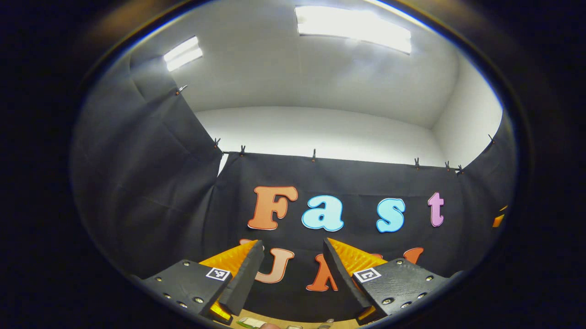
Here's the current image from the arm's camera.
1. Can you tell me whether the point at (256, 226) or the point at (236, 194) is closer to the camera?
the point at (256, 226)
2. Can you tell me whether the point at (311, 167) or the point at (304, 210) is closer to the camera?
the point at (304, 210)
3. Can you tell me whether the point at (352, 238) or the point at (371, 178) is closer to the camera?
the point at (352, 238)
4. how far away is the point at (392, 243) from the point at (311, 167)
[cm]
64cm
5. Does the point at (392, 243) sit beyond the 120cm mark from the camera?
no
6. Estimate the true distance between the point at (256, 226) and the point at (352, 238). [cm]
47cm
